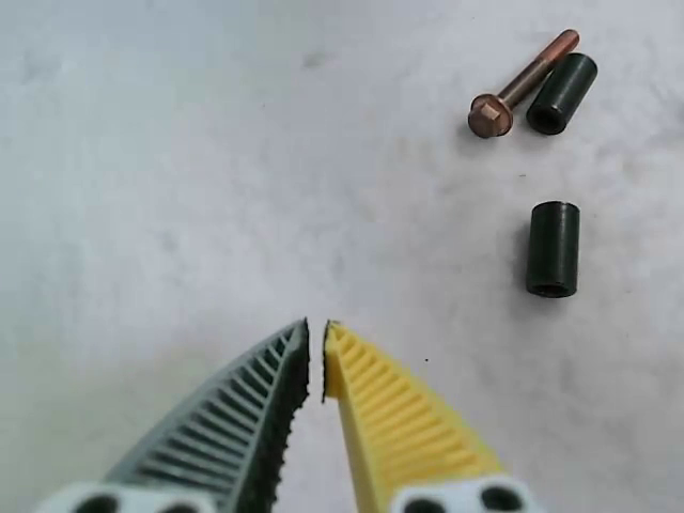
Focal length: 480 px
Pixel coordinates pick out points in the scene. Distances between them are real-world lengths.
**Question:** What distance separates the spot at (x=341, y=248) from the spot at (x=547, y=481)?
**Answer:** approximately 4.4 inches

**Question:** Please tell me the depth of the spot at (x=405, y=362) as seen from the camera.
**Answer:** approximately 7.1 inches

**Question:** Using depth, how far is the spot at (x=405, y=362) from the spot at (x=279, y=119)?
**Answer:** approximately 5.0 inches

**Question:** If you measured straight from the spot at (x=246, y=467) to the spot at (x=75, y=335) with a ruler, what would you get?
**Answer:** approximately 5.8 inches

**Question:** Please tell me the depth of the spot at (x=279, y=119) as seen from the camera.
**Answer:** approximately 9.1 inches

